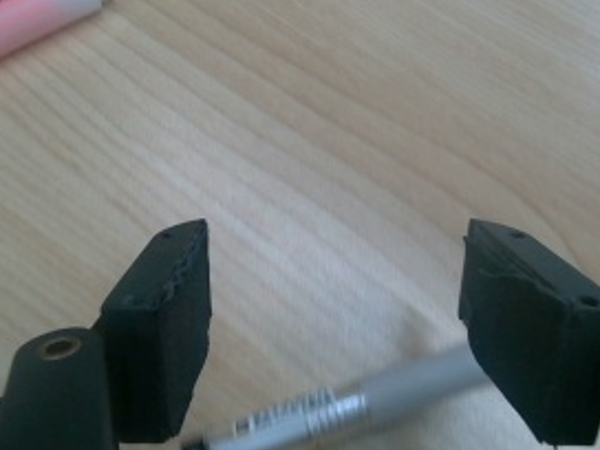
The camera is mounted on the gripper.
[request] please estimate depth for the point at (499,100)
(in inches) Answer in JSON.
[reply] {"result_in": 6}
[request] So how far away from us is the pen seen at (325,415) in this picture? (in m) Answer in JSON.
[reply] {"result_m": 0.11}
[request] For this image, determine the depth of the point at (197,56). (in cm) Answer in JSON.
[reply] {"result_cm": 17}
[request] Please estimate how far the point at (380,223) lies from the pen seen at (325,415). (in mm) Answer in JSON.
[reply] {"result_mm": 57}
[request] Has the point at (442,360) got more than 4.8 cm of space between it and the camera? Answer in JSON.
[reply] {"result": true}
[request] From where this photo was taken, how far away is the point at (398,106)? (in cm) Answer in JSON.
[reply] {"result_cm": 16}
